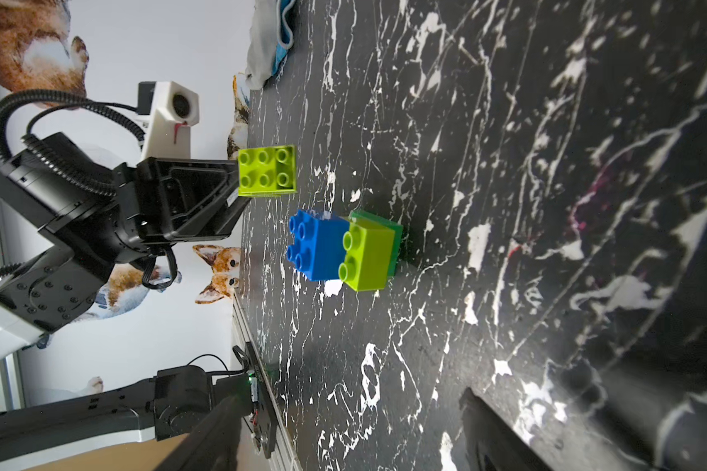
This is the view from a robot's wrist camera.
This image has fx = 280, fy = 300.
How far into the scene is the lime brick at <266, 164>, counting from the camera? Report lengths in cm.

20.7

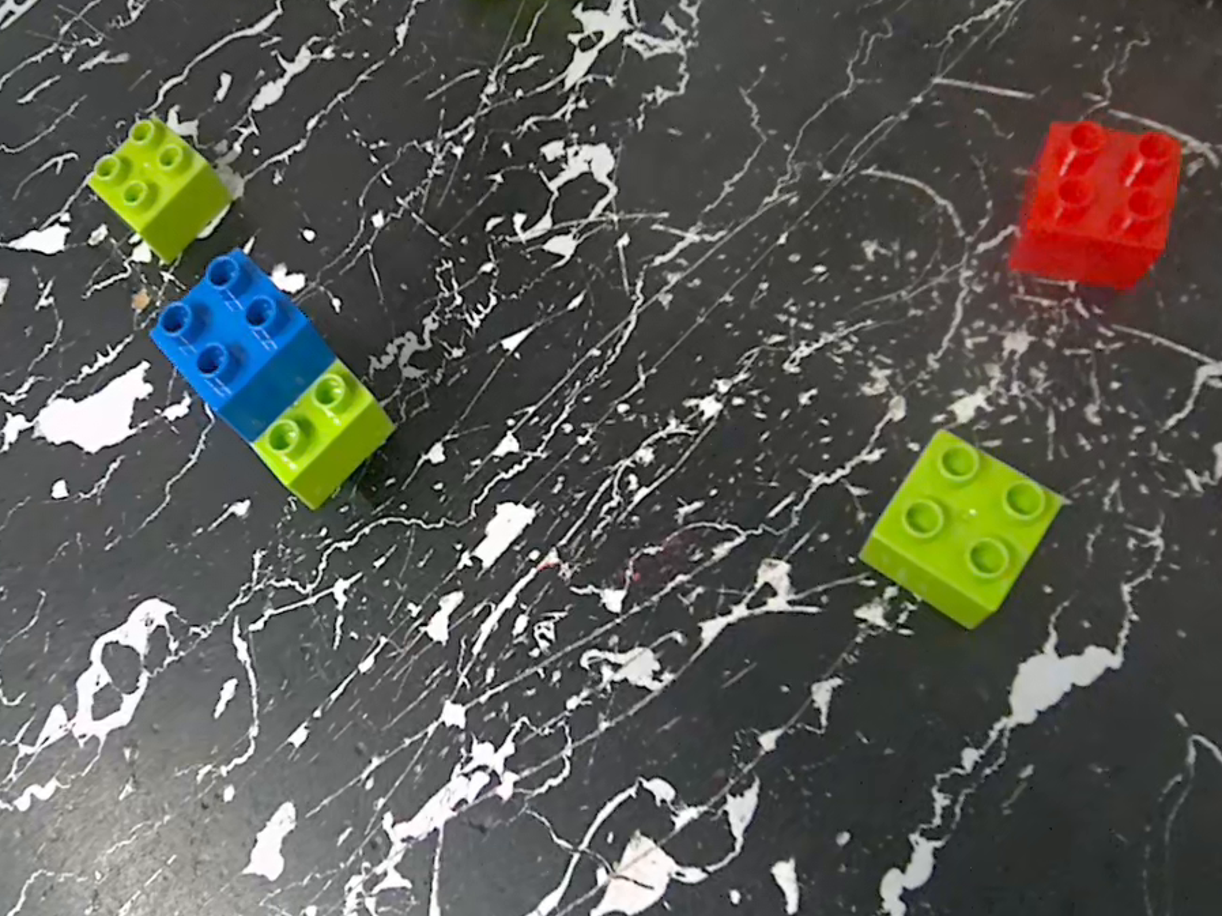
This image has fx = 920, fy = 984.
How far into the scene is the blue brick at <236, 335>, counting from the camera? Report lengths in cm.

22.6

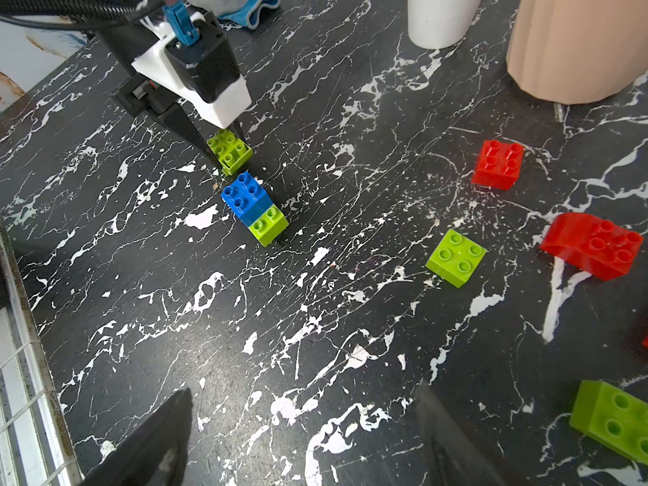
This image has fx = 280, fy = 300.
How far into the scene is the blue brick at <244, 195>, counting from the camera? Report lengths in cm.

23.8

